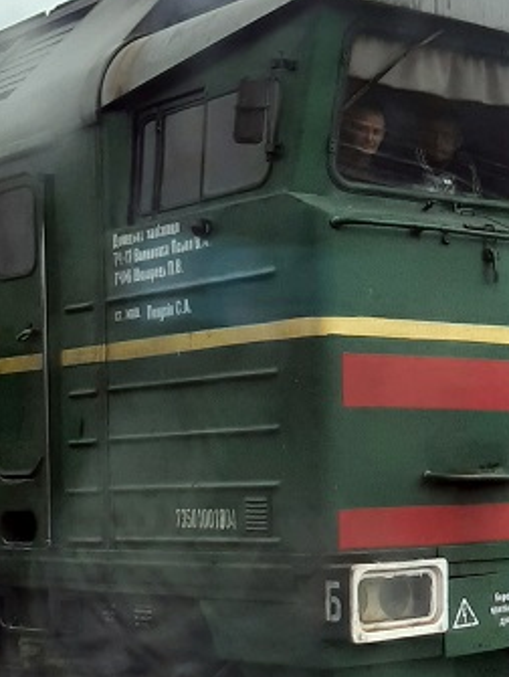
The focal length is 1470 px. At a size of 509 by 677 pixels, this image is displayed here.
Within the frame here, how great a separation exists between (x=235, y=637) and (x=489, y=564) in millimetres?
947

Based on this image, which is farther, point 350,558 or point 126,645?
point 126,645

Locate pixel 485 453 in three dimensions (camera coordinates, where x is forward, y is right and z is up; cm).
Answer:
(523, 83, -41)

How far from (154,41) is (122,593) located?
2.08m

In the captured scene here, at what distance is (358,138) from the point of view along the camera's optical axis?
5236 millimetres

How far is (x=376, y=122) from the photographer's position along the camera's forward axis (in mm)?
5286

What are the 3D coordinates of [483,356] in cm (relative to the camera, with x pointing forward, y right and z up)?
(526, 82, -6)

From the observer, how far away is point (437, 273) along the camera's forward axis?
16.9ft

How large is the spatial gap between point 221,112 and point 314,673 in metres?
2.01

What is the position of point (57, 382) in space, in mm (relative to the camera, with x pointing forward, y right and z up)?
(6011, -788, -183)

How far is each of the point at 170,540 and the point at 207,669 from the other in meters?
0.50

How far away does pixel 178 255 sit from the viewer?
214 inches

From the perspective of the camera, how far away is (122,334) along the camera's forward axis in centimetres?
570

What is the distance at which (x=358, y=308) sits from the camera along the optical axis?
16.1ft

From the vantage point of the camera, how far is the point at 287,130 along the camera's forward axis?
5.08m

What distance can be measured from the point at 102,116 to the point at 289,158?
3.42 ft

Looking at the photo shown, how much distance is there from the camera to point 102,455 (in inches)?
226

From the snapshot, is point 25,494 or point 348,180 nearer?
point 348,180

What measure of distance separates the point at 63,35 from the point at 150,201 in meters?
1.41

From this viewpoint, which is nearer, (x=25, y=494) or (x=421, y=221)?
(x=421, y=221)

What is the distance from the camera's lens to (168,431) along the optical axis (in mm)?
5435
